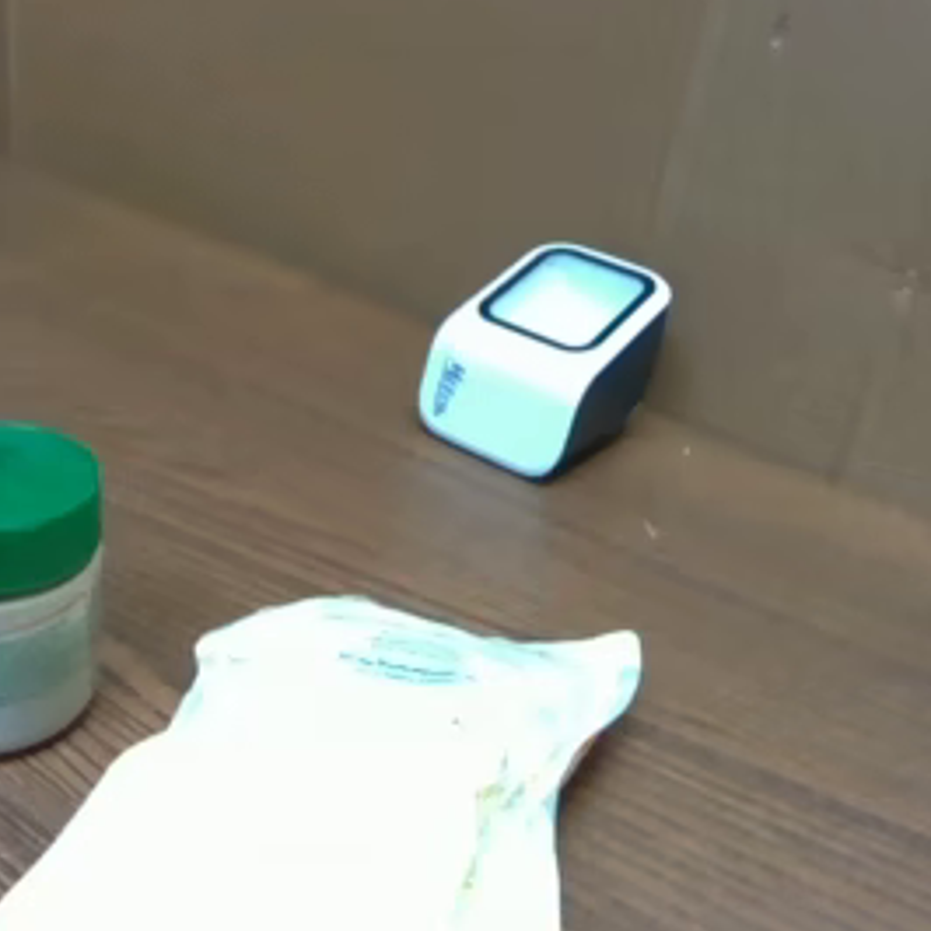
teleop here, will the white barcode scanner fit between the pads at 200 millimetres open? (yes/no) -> Yes.
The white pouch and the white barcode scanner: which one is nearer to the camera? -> white pouch
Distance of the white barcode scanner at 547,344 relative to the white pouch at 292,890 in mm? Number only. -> 336
